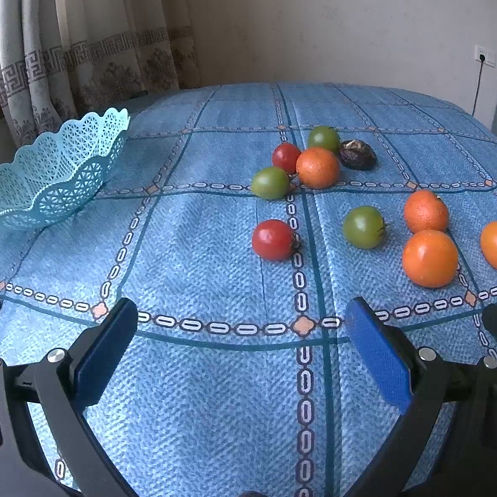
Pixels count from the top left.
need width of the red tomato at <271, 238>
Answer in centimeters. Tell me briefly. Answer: About 2.6cm, judging by the image.
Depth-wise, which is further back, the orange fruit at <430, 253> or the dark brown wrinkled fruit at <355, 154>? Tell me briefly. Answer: The dark brown wrinkled fruit is deeper.
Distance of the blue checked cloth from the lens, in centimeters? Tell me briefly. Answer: The camera is 11.4cm from the blue checked cloth.
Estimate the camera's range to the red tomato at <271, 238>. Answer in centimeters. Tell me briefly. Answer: About 15.8cm.
